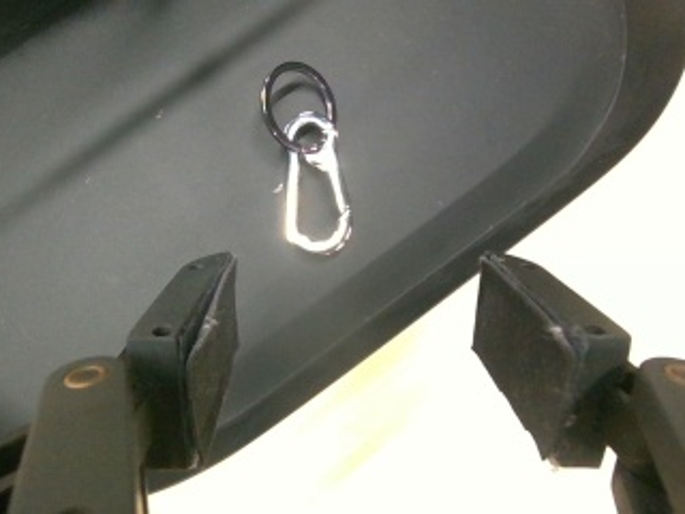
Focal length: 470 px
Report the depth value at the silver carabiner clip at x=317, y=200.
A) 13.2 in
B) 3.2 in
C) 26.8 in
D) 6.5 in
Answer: D) 6.5 in
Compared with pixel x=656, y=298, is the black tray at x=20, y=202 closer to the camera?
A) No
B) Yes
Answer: B) Yes
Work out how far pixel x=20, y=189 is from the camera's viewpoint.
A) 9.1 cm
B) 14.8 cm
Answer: B) 14.8 cm
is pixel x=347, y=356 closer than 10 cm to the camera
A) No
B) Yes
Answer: A) No
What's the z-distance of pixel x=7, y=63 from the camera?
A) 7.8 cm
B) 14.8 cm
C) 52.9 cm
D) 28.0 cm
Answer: B) 14.8 cm
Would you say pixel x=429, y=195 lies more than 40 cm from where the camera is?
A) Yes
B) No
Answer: B) No
